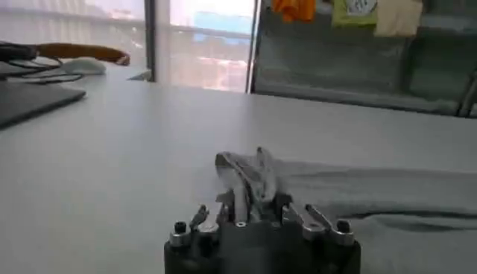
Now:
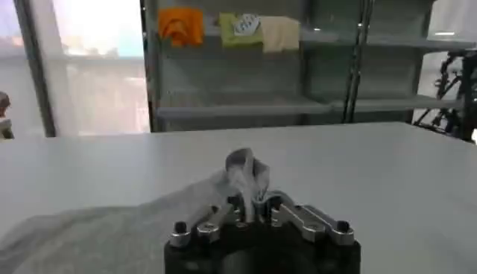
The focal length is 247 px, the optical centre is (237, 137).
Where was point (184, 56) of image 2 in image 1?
[282, 35]
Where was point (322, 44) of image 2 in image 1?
[443, 33]
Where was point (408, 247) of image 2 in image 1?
out of view
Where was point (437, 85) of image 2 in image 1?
out of view
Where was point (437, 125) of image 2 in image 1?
out of view
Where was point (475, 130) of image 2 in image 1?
out of view
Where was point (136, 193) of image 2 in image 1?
[290, 136]
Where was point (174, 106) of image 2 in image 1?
[269, 81]
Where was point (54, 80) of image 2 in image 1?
[161, 46]
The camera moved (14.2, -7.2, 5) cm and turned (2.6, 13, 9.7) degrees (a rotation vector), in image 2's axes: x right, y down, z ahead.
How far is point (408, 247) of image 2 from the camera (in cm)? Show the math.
In image 1: out of view, so can't triangulate
Estimated depth ≈ 28.1 cm
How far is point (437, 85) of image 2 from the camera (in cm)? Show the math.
In image 1: out of view, so can't triangulate
Estimated depth ≈ 206.1 cm
